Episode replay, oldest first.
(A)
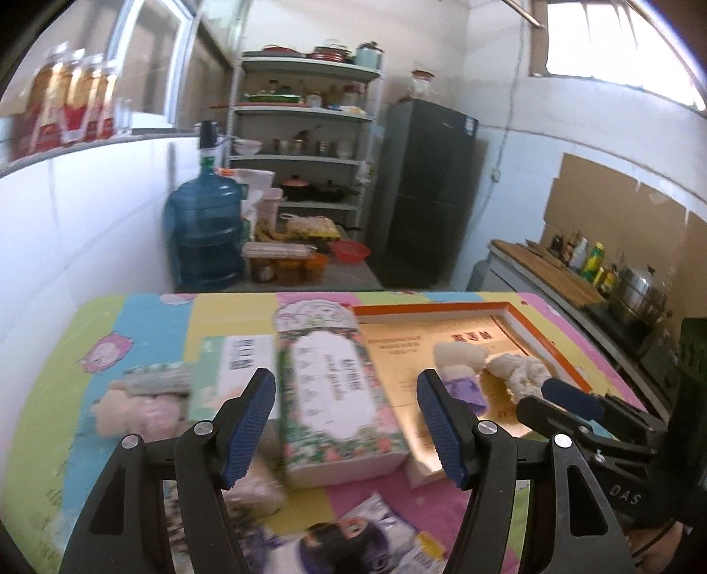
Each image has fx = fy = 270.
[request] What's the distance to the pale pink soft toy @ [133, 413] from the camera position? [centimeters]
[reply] 16.3
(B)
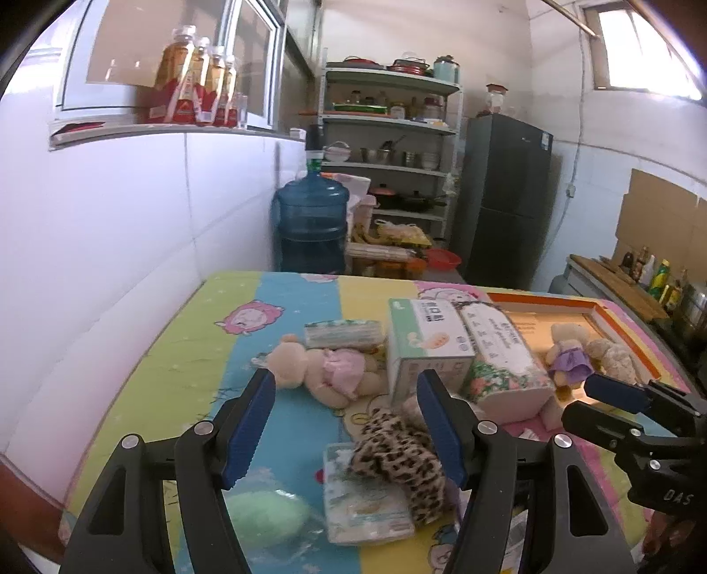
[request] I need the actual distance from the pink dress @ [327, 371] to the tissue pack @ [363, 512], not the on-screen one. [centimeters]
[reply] 12.6
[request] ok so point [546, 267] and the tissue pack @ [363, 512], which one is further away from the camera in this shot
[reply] point [546, 267]
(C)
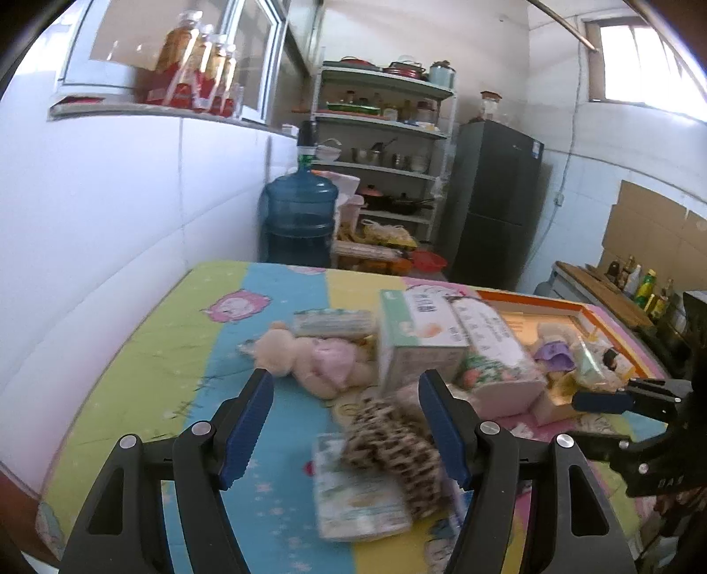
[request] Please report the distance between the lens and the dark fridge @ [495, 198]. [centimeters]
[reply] 166.8
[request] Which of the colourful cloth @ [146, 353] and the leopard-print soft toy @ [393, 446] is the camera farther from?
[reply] colourful cloth
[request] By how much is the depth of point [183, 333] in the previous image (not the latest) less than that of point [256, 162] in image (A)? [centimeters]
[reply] 146.7
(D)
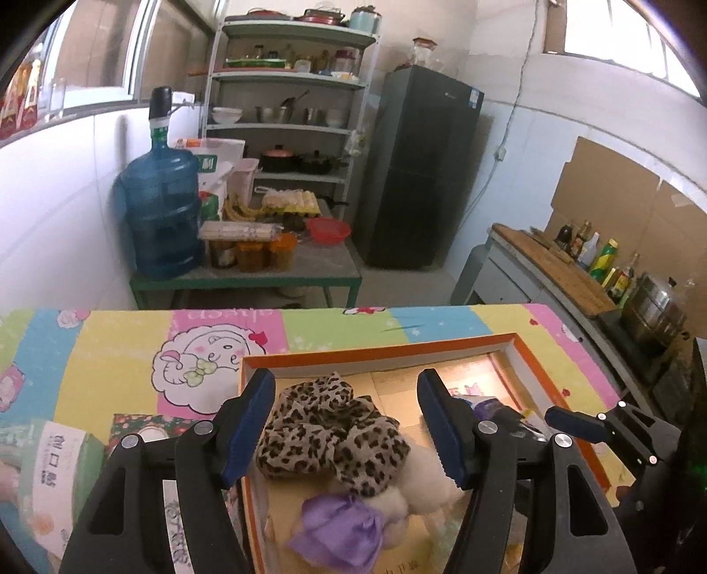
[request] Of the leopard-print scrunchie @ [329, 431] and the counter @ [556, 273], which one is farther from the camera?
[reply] counter
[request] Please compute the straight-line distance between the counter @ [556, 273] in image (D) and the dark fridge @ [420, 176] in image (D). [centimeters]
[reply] 114.5
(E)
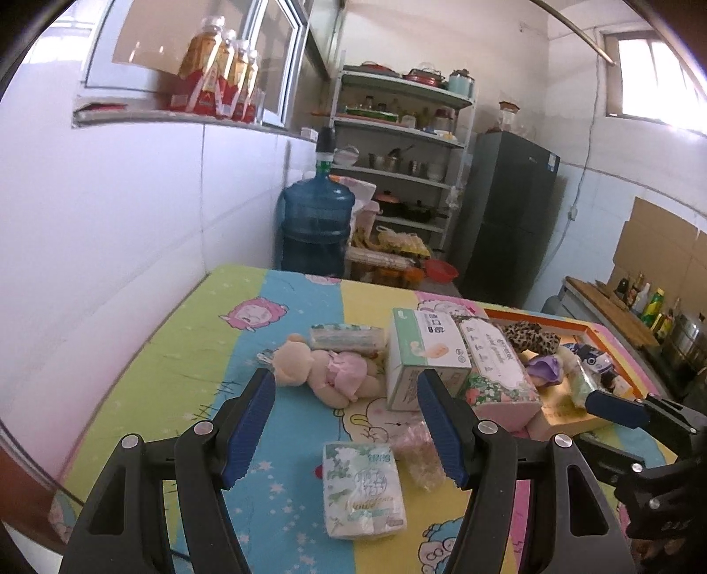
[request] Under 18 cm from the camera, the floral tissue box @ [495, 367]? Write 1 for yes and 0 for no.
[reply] 0
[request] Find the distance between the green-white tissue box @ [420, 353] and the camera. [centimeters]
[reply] 22.6
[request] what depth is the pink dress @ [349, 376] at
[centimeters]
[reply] 24.3
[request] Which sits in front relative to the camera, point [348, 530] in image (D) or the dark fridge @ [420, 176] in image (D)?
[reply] point [348, 530] in image (D)
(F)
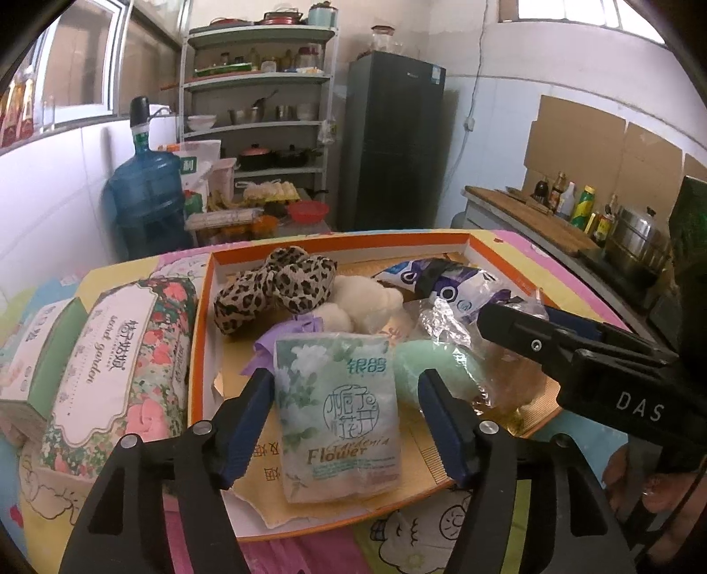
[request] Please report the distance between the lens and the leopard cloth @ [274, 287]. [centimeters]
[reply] 16.4
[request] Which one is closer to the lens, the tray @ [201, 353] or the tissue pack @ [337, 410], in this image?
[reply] tissue pack
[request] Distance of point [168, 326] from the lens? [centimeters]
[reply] 12.5
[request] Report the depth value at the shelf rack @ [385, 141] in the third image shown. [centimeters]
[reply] 190.2
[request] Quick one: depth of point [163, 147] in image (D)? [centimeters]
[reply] 55.2
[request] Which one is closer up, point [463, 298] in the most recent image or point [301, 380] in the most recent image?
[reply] point [301, 380] in the most recent image
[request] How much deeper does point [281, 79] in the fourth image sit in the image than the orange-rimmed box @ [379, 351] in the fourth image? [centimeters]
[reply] 103.8
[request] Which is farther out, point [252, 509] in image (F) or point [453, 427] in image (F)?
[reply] point [252, 509] in image (F)
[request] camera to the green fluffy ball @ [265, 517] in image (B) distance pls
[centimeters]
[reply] 11.9
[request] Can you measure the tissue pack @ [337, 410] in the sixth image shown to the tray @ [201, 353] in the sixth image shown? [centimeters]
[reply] 9.2
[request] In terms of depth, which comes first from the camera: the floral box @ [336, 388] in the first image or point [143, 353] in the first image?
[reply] floral box @ [336, 388] in the first image
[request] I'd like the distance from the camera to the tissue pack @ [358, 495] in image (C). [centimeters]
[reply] 13.6
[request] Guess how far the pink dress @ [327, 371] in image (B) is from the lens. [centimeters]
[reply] 23.4
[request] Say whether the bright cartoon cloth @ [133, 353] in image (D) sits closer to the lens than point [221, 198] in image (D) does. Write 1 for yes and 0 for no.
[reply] 1
